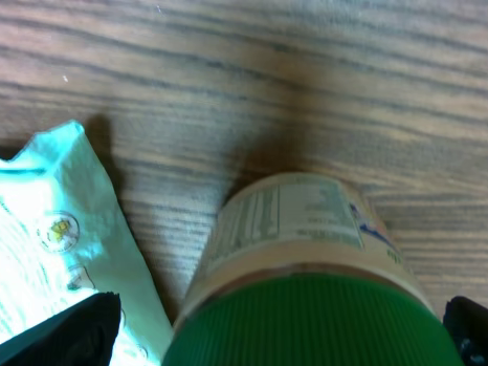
The green packet at x=45, y=252 sideways from the fingers: how far? Give it in cm. A rough figure will do. -> left 7
How far the fingers are from the round container at x=305, y=305? Give it in cm. A rough figure will do. Number only. -> 4
Tell me how much farther the gripper must advance to line up with the green packet at x=45, y=252. Give it in cm. A rough figure will do. Number only. -> 1
